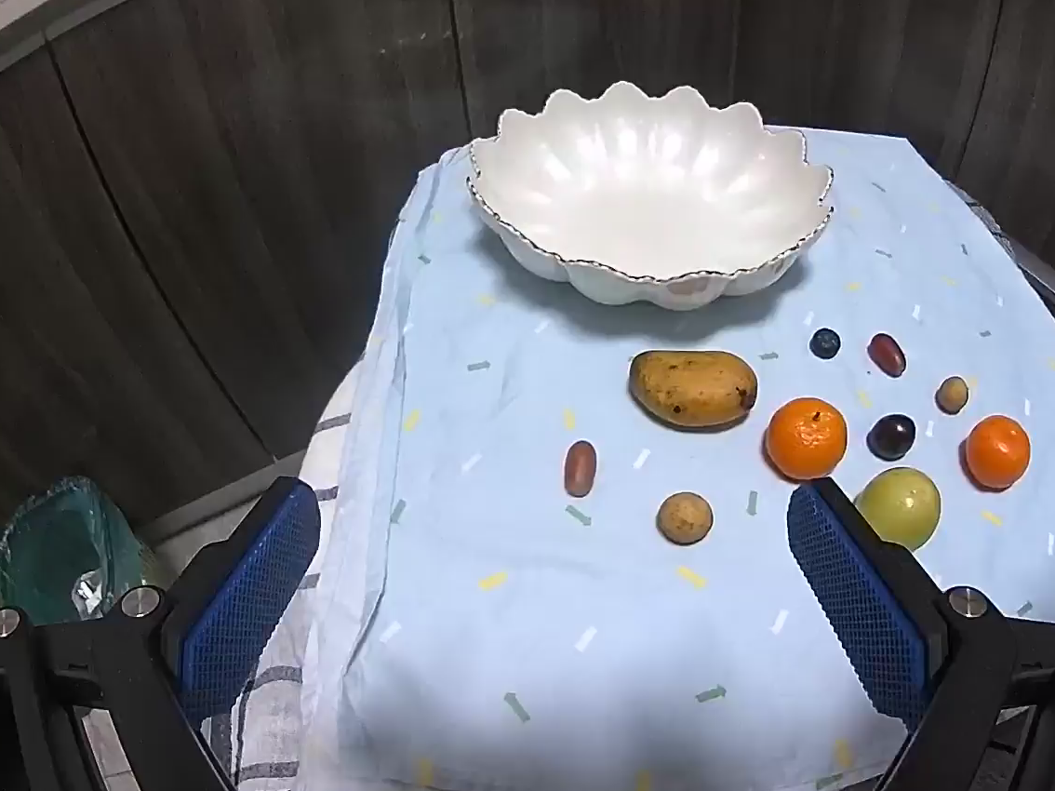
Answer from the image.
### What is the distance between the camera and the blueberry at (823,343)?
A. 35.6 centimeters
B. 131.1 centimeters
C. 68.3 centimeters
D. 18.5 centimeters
A

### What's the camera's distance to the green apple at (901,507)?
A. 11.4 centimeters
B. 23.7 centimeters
B

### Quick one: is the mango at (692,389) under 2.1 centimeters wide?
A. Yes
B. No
B

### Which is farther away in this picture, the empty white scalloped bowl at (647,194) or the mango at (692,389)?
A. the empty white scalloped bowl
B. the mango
A

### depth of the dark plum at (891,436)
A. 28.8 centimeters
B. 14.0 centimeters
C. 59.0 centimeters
A

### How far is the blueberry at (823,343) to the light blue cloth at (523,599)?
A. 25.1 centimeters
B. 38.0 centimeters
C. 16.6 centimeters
A

